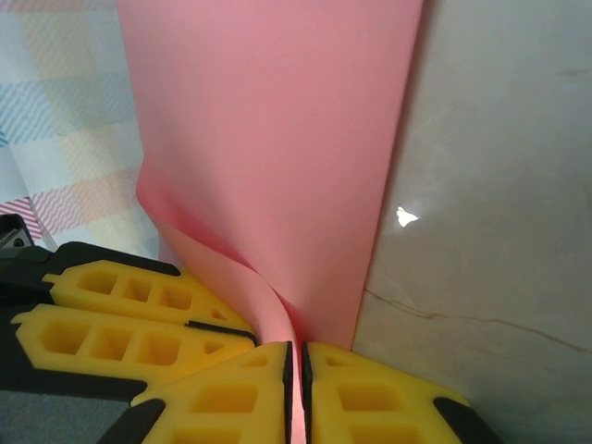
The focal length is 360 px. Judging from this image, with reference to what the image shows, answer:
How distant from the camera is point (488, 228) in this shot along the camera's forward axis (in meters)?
0.05

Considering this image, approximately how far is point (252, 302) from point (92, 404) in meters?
0.05

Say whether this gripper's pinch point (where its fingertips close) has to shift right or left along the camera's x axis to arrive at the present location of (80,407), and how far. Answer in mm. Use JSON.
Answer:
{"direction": "left", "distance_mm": 50}

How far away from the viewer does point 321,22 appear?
5.6 centimetres

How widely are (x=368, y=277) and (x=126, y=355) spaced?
66 mm

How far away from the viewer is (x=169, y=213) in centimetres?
13.5

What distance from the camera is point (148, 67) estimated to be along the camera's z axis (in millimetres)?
106

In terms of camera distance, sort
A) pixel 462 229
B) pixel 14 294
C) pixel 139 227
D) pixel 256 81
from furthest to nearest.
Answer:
pixel 139 227
pixel 14 294
pixel 256 81
pixel 462 229

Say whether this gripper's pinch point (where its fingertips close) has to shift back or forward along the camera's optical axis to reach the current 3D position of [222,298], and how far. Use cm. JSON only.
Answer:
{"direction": "forward", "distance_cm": 2.9}

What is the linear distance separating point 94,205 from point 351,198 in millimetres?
215

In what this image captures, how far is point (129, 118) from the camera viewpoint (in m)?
0.13

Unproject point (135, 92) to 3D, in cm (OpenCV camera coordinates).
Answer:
(-5.1, -4.3, 11.9)

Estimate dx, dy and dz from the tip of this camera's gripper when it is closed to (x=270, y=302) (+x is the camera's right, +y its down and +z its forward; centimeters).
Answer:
(-0.7, -1.3, 0.8)

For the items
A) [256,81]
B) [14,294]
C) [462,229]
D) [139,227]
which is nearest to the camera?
[462,229]

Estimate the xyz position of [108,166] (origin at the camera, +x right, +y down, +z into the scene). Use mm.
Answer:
(-88, -28, 174)

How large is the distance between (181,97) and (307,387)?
79mm

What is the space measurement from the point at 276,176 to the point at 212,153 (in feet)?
0.08

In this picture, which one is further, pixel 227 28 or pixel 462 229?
pixel 227 28

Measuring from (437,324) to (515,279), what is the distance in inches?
0.67

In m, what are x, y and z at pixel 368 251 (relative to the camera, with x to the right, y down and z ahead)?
(0.014, 0.005, 0.067)

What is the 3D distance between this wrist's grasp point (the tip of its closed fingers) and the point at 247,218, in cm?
3.9

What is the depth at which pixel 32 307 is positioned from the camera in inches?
3.80

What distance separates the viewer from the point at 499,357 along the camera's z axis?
0.06 m

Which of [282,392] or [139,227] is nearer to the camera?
[282,392]

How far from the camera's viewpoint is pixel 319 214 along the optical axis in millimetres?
74

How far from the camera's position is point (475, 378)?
0.198ft
